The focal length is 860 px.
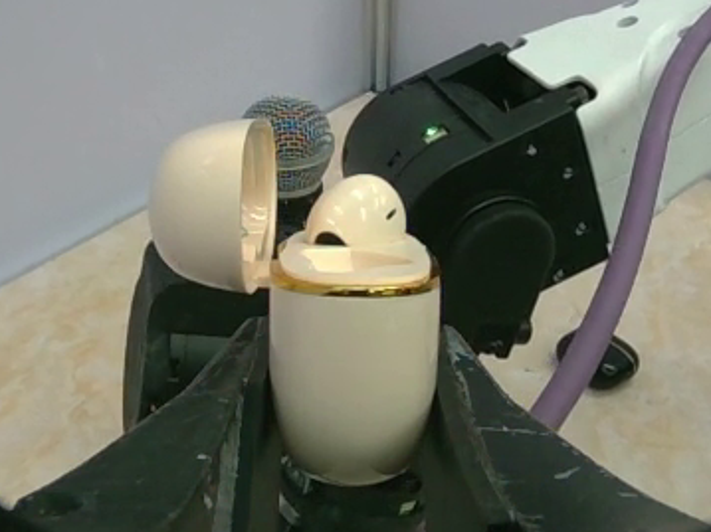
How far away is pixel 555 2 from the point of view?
0.936 m

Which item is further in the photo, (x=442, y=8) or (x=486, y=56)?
(x=442, y=8)

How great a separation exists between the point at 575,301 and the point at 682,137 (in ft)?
1.412

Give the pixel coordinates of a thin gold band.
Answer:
[351,291]

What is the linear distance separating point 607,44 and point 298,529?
193mm

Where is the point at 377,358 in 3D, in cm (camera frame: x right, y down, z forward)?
(0.3, 1.1, 10.4)

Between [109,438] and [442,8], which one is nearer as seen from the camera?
[109,438]

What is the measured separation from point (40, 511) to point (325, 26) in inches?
38.59

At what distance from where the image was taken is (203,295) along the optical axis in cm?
25.3

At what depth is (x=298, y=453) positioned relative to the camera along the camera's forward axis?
11.1cm

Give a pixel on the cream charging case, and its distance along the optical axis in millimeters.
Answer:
(351, 378), 104 millimeters

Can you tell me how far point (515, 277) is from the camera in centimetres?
24.8

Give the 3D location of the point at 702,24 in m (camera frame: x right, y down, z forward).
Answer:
(0.103, -0.072, 0.253)

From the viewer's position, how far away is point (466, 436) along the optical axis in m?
0.095

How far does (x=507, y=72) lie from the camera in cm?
27.3

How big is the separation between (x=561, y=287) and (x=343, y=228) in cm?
61.4

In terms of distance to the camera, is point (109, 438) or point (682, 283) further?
point (682, 283)

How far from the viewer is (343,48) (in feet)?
3.432

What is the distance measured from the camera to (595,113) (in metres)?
0.246
